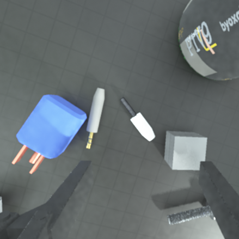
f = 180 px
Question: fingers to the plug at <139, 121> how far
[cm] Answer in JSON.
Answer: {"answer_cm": 3.9}

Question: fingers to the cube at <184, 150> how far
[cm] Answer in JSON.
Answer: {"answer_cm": 3.3}

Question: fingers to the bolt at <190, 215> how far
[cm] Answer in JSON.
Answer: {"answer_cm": 6.6}

